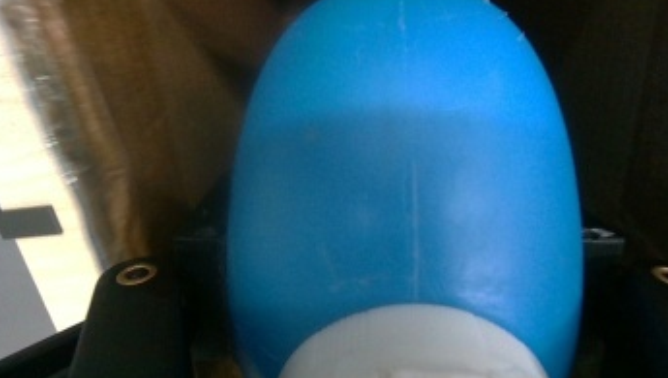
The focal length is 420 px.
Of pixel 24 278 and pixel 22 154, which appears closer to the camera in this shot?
pixel 22 154

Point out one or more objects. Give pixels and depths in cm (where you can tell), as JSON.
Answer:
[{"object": "white cap", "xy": [415, 363]}, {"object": "blue bottle", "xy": [403, 159], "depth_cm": 6.4}]

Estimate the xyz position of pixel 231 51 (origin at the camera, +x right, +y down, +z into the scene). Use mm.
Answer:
(-26, -34, 104)

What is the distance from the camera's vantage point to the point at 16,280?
3.640ft

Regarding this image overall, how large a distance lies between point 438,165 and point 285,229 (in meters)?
0.03

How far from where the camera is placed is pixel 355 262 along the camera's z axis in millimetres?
64

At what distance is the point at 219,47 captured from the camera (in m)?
0.11

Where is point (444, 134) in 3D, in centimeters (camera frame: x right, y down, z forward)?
(1.7, -0.8, 6.4)

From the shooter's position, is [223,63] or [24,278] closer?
[223,63]

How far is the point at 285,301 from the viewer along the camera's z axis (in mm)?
66

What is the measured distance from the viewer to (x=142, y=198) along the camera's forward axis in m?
0.07

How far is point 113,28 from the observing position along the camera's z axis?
66 mm

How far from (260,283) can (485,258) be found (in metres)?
0.04

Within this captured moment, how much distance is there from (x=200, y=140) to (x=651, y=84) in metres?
0.09

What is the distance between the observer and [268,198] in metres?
0.07

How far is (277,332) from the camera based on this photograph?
0.07 meters

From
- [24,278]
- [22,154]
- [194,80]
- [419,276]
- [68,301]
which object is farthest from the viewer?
[24,278]

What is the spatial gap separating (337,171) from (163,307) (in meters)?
0.04
